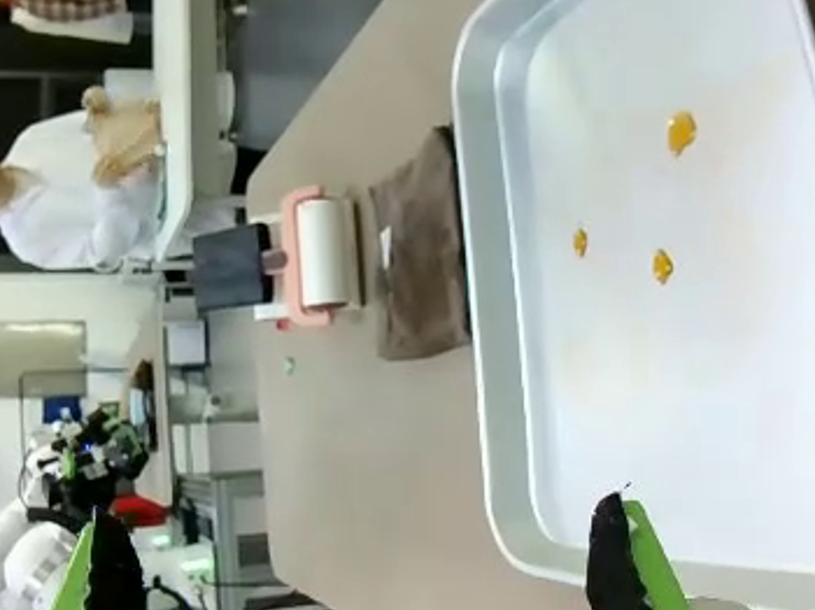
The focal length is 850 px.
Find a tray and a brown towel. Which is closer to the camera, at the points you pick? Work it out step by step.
Tray: pixel (713, 389), depth ≈ 36.8 cm
Brown towel: pixel (417, 220), depth ≈ 67.4 cm
Comparison: 36.8 < 67.4
Closer: tray
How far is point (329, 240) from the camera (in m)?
0.815
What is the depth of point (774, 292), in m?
0.330
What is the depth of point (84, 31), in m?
4.752
